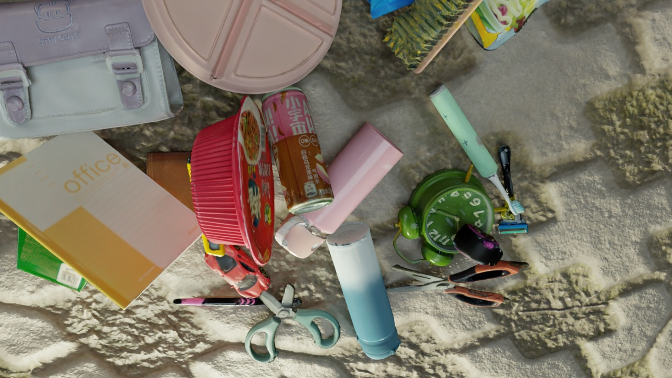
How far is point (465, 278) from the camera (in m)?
0.71
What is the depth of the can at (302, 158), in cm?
58.4
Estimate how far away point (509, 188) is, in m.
0.69
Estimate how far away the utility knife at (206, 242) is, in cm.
62.6
